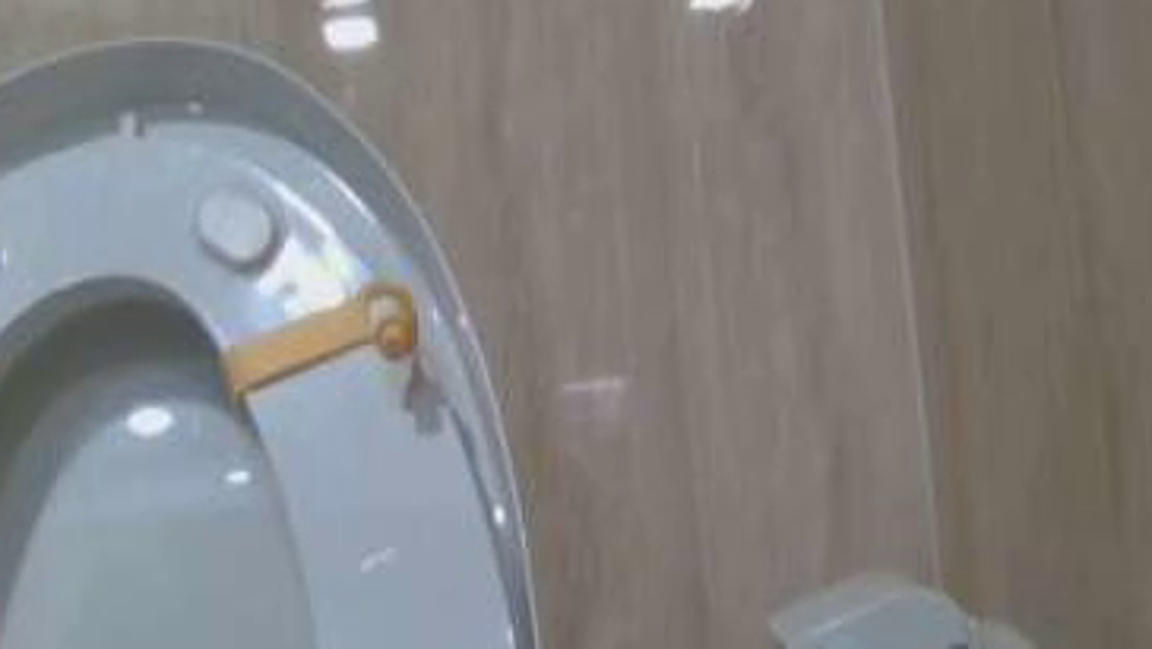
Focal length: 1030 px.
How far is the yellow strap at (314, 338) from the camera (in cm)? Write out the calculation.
Actual size ≈ 8.8 cm
Edges: (222, 360), (416, 314)
Size in the image = √((416 - 222)² + (360 - 314)²) = 199 px
Depth = focal length × actual size / size in the image = 1030 × 8.8 / 199 = 45.5 cm
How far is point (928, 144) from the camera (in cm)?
77.9
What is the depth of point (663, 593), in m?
0.72
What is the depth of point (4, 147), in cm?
51.2
